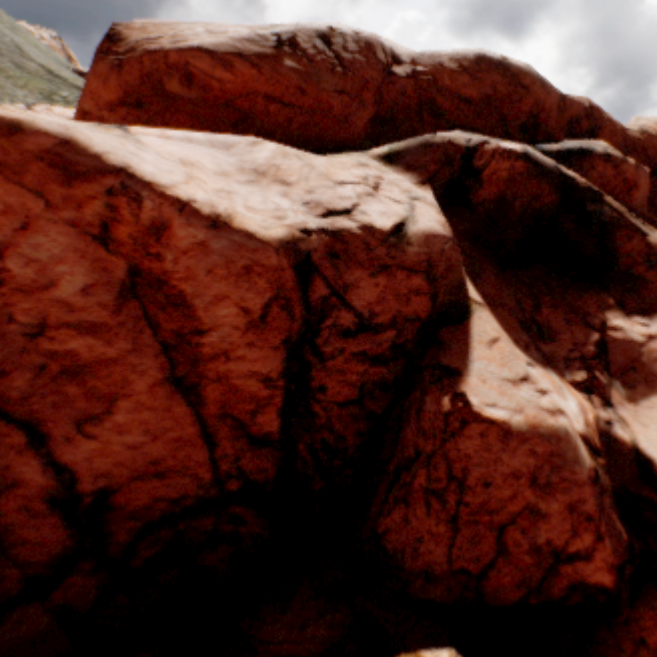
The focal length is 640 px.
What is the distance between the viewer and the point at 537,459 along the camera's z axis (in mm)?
13318

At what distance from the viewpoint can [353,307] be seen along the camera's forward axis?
15854mm

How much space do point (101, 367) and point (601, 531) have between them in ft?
35.3

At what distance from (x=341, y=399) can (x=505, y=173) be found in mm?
9269

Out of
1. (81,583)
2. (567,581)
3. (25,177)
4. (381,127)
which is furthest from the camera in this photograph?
(381,127)

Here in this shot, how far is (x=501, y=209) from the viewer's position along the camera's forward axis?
65.4 feet

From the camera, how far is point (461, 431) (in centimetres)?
1372

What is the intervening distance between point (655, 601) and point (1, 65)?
76.6m

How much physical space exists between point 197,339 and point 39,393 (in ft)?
10.3

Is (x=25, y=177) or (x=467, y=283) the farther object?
(x=467, y=283)

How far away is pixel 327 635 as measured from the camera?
12.6 metres

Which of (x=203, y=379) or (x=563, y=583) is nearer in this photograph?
(x=563, y=583)

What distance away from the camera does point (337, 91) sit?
23.8m

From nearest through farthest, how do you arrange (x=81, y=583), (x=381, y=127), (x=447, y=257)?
(x=81, y=583) → (x=447, y=257) → (x=381, y=127)

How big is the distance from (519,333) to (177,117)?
49.9ft

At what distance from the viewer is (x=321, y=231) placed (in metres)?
15.9

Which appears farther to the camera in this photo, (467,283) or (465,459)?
(467,283)

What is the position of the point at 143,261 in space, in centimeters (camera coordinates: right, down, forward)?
(-382, -153, 1422)

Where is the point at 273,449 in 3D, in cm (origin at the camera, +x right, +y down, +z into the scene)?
(-114, 266, 1576)

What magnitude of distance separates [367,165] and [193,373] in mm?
9380

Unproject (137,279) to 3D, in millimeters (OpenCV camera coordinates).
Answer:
(-3952, -1153, 14330)

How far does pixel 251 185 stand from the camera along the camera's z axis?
671 inches

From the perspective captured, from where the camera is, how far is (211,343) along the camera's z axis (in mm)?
14727
